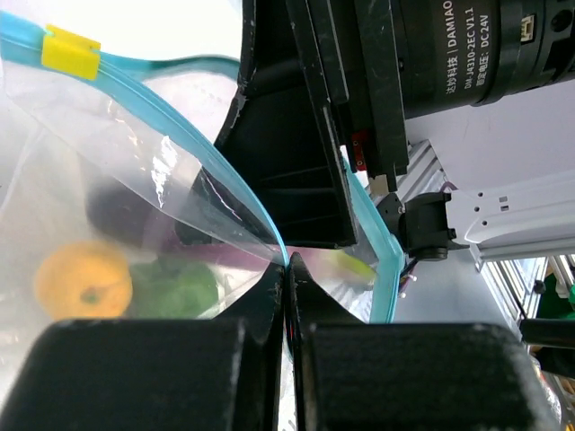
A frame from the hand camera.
How far is the round yellow pepper from where the picture was taken? Answer in cm.
Answer: 28.0
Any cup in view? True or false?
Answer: false
Is the point at (119, 39) set back farther from the camera than the point at (454, 157)? True or false?
Answer: false
how far between the point at (336, 91) and the point at (381, 92)
Answer in cm.
Answer: 1.9
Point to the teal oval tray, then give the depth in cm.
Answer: not visible
